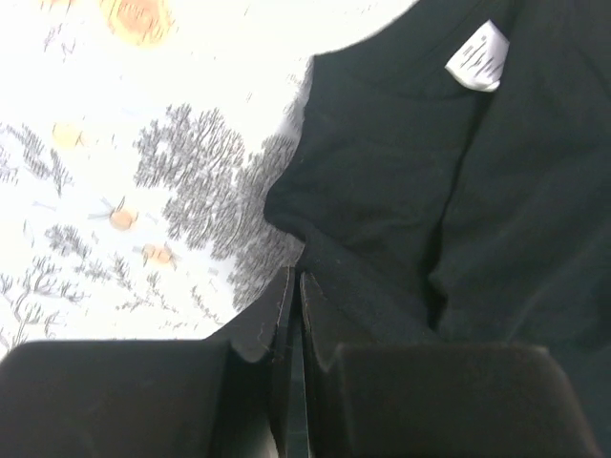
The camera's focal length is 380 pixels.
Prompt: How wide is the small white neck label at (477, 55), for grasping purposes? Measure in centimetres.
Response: approx. 3.1 centimetres

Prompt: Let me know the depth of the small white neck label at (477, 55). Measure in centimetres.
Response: approx. 19.1 centimetres

